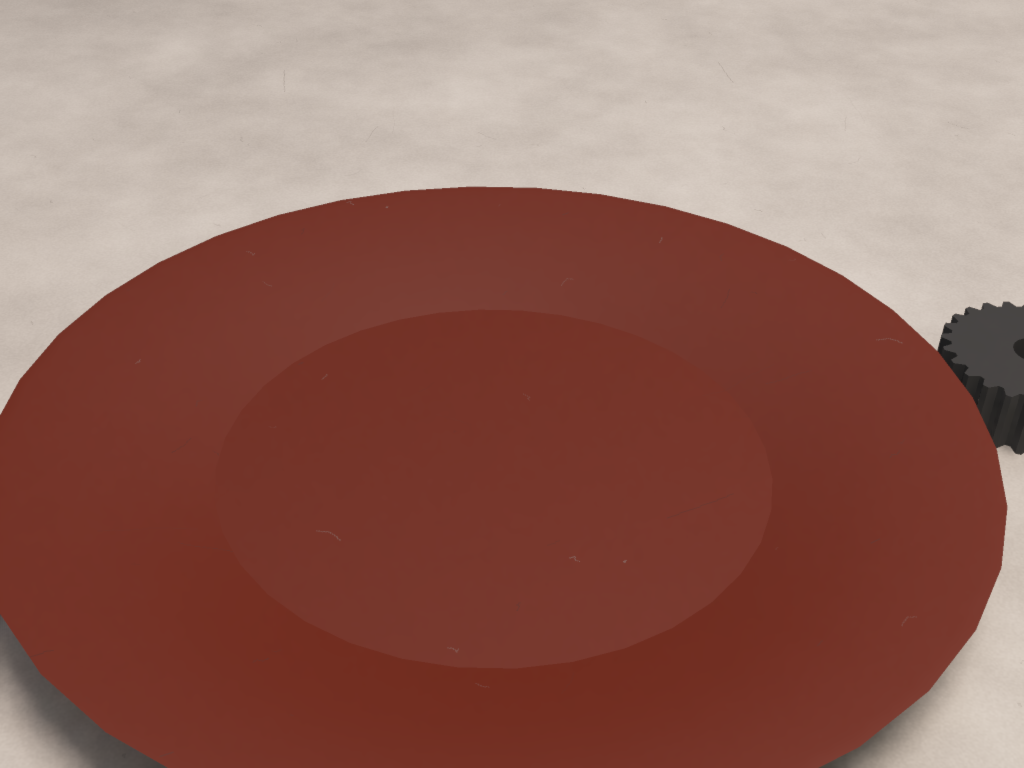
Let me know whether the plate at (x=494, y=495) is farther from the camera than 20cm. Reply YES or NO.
YES
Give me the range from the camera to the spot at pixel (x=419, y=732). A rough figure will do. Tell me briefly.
About 24cm from the camera.
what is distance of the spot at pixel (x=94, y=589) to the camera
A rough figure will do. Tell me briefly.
Maybe 27cm.
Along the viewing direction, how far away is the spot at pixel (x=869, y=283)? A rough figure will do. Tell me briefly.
Approximately 40cm.
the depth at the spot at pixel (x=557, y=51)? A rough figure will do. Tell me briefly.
Looks like 55cm.
